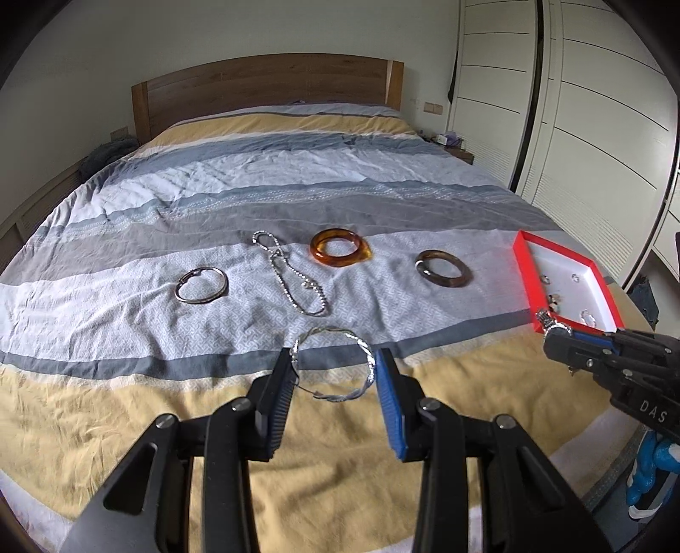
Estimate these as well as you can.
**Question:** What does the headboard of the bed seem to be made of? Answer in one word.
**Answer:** Wood

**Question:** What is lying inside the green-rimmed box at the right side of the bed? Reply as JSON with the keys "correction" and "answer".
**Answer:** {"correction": "The box's rim is red, not green.", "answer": "a few small pieces of jewellery"}

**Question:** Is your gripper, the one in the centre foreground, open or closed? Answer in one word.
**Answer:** Open

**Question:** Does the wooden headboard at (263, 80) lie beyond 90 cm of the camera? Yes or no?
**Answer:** Yes

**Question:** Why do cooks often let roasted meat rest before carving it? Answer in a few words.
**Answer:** So it keeps its juices

